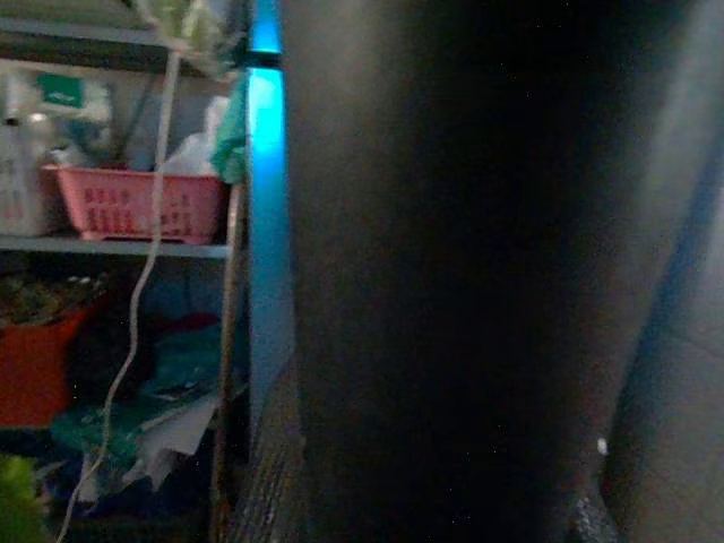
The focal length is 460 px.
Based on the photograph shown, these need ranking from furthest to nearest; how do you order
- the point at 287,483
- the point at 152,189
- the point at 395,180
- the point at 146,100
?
1. the point at 146,100
2. the point at 152,189
3. the point at 287,483
4. the point at 395,180

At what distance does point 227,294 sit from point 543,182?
83.2 centimetres

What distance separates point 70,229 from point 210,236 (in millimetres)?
274

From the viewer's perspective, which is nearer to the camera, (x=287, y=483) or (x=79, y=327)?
(x=287, y=483)

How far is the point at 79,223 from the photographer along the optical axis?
2.641ft

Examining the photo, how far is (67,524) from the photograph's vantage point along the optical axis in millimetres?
817

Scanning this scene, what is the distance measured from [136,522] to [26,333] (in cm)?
41.7

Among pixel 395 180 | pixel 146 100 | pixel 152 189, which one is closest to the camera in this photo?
pixel 395 180

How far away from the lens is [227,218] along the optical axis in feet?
2.855

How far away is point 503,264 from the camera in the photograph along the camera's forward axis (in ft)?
0.146

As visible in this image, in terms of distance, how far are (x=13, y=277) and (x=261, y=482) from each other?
115.8 cm

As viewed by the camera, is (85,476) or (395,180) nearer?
(395,180)

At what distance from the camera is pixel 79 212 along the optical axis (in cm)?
79.6

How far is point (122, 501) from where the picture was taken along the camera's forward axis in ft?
3.006

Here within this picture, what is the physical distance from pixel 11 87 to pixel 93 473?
762 millimetres

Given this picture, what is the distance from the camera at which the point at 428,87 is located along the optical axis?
0.041 meters

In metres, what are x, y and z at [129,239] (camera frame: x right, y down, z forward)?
(-0.424, -0.052, 0.829)

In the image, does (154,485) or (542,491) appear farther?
(154,485)

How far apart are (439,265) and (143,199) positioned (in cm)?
86.2

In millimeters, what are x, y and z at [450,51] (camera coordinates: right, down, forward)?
(7, -19, 40)

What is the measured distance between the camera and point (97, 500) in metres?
0.898

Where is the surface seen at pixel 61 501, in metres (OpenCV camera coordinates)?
(-0.595, 0.459, 0.904)

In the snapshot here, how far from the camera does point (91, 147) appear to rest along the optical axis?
38.52 inches
